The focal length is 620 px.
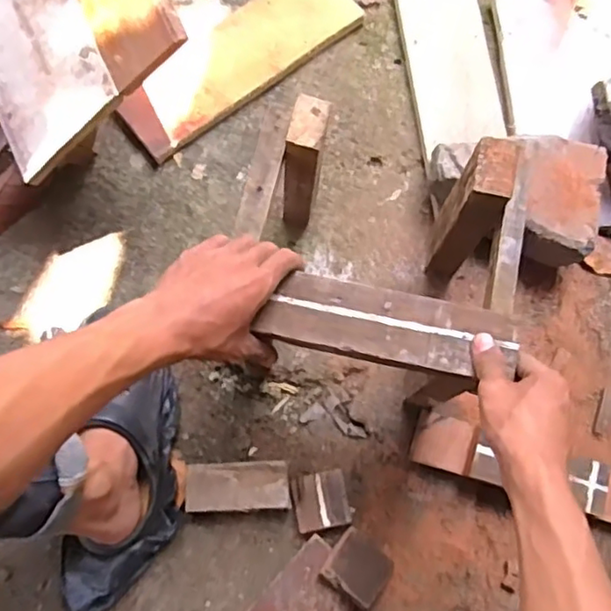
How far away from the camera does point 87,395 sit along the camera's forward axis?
1.210 ft

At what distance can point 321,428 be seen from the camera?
0.752 meters

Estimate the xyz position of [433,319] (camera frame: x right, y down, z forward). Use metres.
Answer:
(0.108, 0.012, 0.525)

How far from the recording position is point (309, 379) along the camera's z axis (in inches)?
29.89

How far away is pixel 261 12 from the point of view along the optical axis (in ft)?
2.803

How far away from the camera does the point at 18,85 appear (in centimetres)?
64.3

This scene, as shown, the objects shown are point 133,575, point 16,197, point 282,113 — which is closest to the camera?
point 282,113

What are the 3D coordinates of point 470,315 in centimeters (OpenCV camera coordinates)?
(13.9, 0.8, 52.2)

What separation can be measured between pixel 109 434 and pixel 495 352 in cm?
40.4

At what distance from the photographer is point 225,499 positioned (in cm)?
70.1

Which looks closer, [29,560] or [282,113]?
[282,113]

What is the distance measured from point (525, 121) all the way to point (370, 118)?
8.03 inches

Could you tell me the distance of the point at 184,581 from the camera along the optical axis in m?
0.700

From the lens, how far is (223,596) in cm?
69.3

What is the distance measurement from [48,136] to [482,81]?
0.546m

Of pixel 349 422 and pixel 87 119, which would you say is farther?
pixel 349 422

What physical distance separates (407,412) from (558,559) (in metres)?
0.375

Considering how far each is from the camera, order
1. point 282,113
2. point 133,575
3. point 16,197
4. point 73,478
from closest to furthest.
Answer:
1. point 73,478
2. point 282,113
3. point 133,575
4. point 16,197

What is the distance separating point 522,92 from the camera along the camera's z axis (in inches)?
32.76

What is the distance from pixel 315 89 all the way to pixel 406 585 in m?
0.636

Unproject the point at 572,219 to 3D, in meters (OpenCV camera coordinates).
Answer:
(0.306, -0.099, 0.710)

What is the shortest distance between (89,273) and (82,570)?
0.343m

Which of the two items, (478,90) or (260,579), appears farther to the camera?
(478,90)
